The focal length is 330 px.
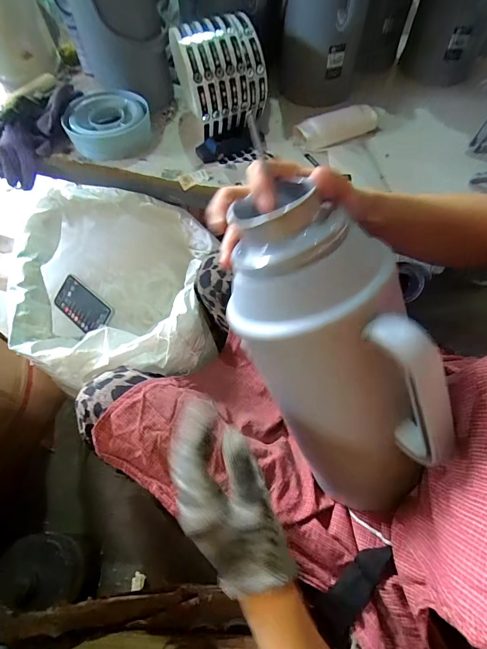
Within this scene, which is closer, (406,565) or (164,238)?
(406,565)

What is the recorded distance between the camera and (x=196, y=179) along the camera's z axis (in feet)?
1.935

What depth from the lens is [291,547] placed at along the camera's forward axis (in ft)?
1.251

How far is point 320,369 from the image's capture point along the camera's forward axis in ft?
0.962

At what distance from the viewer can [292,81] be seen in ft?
2.708

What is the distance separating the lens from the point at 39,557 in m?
0.631

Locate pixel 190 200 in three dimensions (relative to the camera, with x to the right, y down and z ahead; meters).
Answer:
(-0.098, -0.231, 0.617)

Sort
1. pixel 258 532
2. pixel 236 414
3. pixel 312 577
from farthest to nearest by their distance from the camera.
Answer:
pixel 236 414 > pixel 312 577 > pixel 258 532

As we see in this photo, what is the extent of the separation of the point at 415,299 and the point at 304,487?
857 mm

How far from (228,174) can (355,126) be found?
10.62 inches

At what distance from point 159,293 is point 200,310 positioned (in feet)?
0.375

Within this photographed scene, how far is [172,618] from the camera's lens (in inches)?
24.32

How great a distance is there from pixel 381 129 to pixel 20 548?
1063 mm

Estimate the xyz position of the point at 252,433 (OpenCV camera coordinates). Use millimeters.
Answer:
(14, 168, 509)

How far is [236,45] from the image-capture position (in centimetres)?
54.5

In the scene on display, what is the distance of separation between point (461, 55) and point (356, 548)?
0.914 meters

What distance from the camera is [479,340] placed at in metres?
1.085

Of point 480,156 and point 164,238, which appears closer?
point 480,156

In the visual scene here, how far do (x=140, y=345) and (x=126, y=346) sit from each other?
1.03 inches

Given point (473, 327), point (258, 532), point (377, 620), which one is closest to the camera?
point (258, 532)

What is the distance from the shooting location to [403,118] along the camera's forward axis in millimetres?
675

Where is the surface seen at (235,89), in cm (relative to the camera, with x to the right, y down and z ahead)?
(-1.4, -40.5, 57.0)

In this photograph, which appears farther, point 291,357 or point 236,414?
point 236,414
